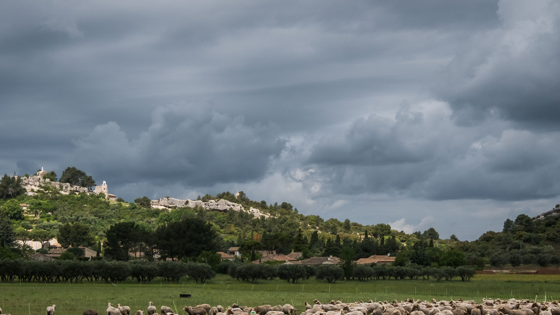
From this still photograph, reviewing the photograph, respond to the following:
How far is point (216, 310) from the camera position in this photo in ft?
102

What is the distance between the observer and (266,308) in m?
33.5

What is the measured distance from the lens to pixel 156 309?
3901 centimetres

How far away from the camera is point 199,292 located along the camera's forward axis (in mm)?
67507

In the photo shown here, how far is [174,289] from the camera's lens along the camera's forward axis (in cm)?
7498

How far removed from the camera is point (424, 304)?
34.4 metres

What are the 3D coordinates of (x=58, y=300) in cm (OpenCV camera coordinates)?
(-1882, 1220, 5288)

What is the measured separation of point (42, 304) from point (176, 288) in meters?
30.2

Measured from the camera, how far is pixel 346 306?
117ft

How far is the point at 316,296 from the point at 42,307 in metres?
29.8

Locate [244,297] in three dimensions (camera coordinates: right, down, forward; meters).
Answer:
(-3.32, 13.18, 58.52)

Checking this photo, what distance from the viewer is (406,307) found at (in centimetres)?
3293

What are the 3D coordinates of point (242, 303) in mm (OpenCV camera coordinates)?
(-2923, 11403, 48594)

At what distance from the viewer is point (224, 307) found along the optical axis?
4263 centimetres
